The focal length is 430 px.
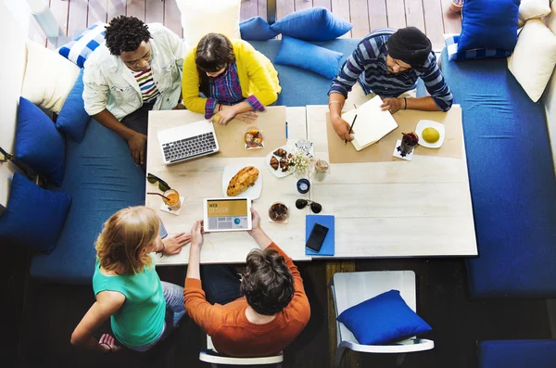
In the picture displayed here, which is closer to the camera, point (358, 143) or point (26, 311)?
point (358, 143)

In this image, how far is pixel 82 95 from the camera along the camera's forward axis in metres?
2.52

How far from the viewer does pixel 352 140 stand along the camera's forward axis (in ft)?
7.03

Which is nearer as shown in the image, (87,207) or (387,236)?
(387,236)

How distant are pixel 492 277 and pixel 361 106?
1142mm

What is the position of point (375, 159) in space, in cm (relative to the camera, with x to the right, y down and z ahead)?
(48, -12, 212)

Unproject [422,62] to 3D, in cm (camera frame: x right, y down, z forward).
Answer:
(65, -55, 196)

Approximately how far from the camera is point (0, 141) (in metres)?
2.21

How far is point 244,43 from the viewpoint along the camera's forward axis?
223cm

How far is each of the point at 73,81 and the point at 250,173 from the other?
1374 millimetres

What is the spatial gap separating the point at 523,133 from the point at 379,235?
4.14 ft

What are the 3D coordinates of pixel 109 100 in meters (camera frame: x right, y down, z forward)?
(-0.97, -0.48, 2.48)

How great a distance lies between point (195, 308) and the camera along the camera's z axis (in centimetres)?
182

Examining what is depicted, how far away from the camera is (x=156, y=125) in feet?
7.26

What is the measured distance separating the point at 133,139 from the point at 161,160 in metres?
0.48

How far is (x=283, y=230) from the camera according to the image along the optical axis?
79.6 inches

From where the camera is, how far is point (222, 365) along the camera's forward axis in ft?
7.15

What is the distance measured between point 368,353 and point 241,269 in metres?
0.90

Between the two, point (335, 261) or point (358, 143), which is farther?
point (335, 261)

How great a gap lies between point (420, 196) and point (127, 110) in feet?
5.57

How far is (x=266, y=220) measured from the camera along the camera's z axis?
2037mm
